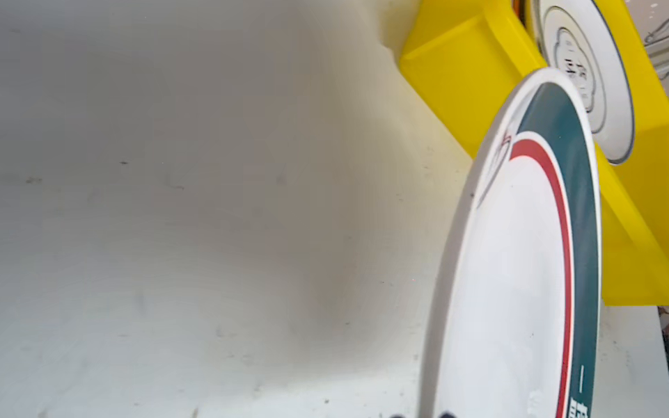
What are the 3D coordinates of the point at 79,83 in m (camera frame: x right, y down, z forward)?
(-0.097, -0.047, 0.202)

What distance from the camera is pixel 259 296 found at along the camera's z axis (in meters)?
0.24

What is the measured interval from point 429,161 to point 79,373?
0.770 ft

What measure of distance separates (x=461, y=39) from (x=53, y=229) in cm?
22.9

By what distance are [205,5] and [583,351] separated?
0.803 feet

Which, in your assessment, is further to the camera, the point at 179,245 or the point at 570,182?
the point at 179,245

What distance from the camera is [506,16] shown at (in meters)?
0.25

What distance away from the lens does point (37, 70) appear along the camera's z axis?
195mm

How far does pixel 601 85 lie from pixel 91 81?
1.419 feet

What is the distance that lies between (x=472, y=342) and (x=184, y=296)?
0.414 ft

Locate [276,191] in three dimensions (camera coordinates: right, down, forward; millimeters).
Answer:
(-27, -10, 252)

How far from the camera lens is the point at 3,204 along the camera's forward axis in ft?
0.60

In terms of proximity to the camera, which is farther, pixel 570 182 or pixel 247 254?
pixel 247 254

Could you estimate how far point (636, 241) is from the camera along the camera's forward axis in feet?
1.17

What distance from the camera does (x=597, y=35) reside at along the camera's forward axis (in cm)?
43.1

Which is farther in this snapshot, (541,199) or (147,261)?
(147,261)

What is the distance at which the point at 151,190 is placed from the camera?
213 millimetres

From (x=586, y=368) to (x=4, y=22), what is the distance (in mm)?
277

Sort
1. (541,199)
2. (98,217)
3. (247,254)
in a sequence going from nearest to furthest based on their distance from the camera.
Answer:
(541,199), (98,217), (247,254)

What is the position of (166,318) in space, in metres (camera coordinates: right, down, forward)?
(-0.065, 0.040, 0.210)

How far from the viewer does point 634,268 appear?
39.5 cm

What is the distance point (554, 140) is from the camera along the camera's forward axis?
0.17 m

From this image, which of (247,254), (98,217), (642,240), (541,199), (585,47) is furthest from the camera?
(585,47)
